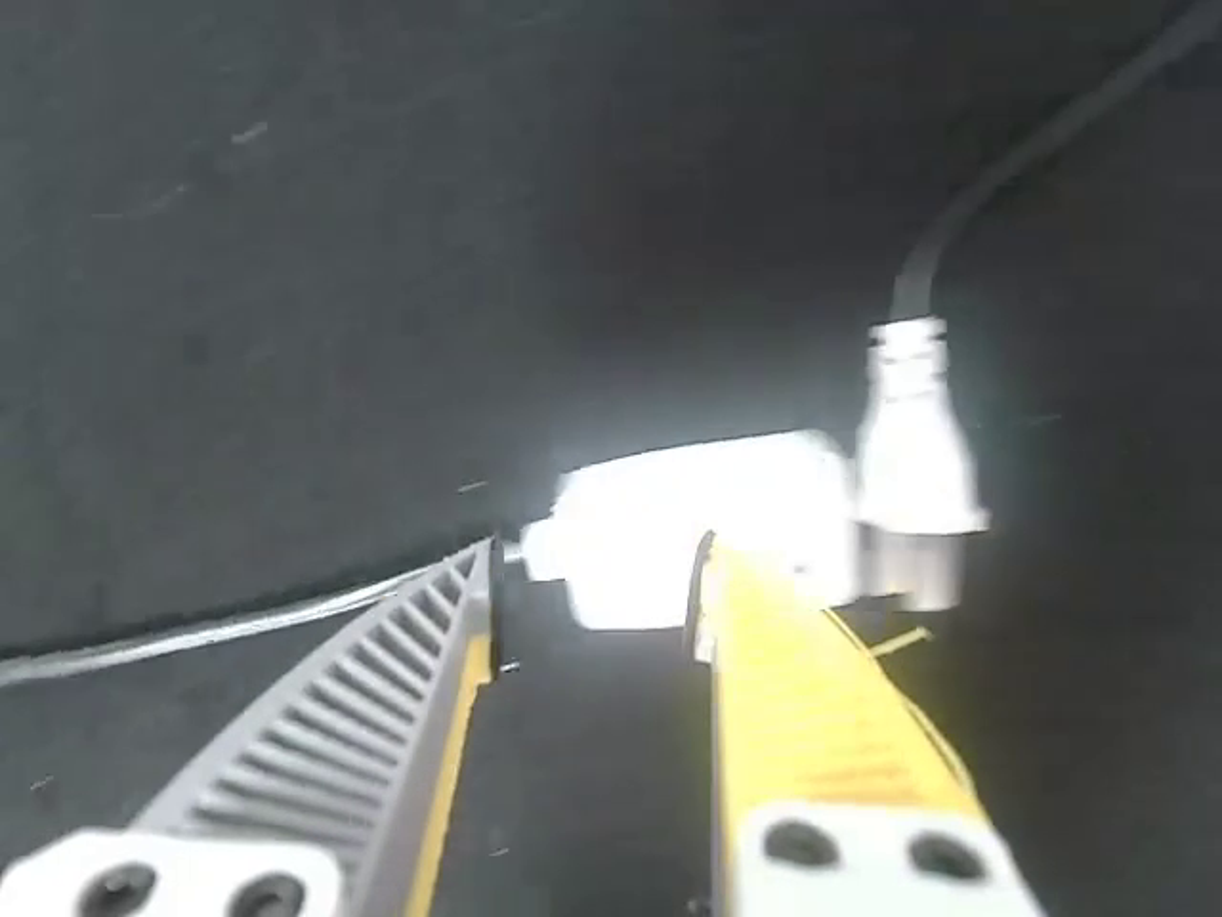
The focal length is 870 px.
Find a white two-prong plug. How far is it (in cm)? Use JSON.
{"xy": [915, 476], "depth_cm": 16.7}
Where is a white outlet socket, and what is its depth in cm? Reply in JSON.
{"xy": [667, 526], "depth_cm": 15.6}
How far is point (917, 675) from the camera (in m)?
0.183
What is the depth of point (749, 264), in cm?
16.3
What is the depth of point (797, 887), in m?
0.069
